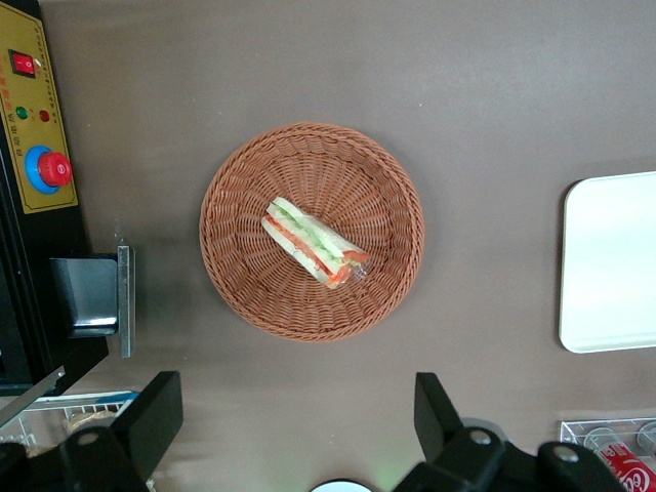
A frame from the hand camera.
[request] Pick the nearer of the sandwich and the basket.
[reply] sandwich
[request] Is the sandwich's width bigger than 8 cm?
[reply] no
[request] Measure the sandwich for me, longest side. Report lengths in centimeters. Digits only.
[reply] 16.2
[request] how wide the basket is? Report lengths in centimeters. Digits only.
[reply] 29.5
